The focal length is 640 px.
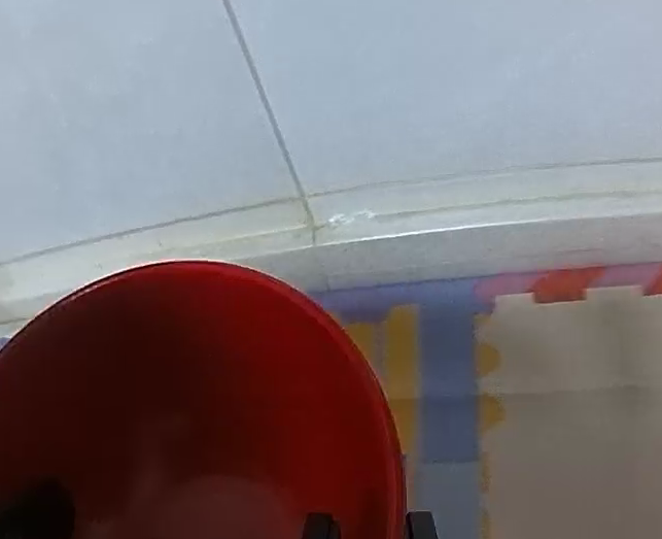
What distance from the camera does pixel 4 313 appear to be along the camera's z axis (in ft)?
1.225

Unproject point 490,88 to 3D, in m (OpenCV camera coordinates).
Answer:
(0.065, -0.077, 0.254)

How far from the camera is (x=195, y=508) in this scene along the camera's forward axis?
0.164 meters

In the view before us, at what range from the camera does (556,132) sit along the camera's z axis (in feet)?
0.866

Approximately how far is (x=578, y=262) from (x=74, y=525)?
0.809ft

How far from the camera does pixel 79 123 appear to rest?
0.283 metres

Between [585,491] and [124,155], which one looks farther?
[124,155]

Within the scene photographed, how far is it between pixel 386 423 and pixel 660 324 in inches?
8.09

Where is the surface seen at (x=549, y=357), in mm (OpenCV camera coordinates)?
(98, 38, 271)

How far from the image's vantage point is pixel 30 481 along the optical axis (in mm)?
152

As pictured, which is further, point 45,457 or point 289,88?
point 289,88

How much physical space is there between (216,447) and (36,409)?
0.051 meters

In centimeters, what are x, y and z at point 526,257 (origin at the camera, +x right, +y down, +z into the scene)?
(9.4, -0.7, 29.6)

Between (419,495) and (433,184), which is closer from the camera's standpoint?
(419,495)

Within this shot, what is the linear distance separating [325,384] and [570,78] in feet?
0.594

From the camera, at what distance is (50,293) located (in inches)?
14.13

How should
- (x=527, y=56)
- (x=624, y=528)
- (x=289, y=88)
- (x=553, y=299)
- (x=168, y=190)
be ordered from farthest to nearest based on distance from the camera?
1. (x=168, y=190)
2. (x=553, y=299)
3. (x=289, y=88)
4. (x=527, y=56)
5. (x=624, y=528)

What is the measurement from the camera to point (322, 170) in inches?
11.62

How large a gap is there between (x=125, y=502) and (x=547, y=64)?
0.223 m

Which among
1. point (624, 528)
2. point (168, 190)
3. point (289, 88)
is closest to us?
point (624, 528)

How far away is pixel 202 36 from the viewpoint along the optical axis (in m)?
0.248

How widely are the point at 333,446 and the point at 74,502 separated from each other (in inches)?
3.05

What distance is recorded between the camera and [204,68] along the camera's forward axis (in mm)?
259
